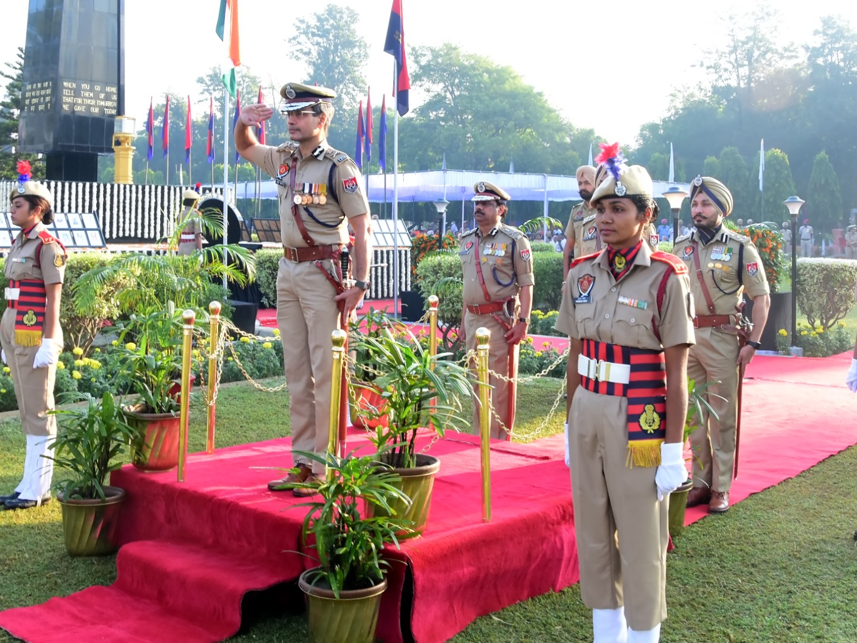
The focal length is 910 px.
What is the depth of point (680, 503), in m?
5.24
